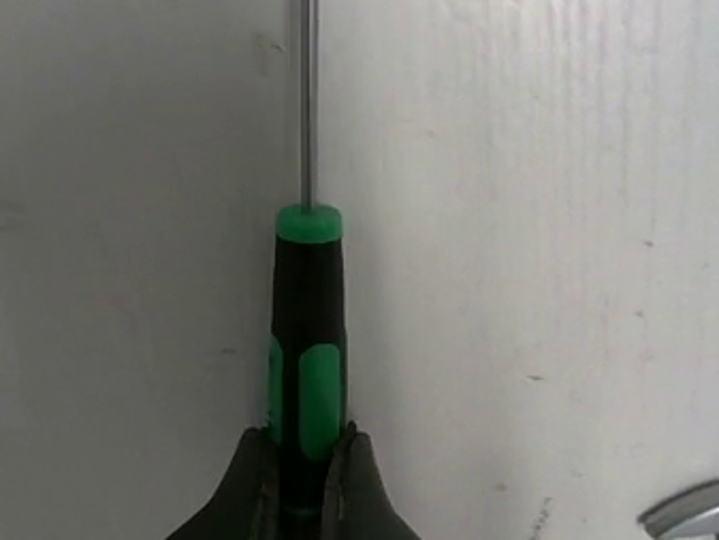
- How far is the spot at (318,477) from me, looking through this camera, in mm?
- The camera is 116 mm from the spot at (318,477).
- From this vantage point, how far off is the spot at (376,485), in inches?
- I'd say 4.4 in.
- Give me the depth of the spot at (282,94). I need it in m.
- 0.125 m.
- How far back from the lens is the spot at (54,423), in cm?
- Roughly 14.6 cm.
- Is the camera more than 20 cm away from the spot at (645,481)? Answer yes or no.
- no
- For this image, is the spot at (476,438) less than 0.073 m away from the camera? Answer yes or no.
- no
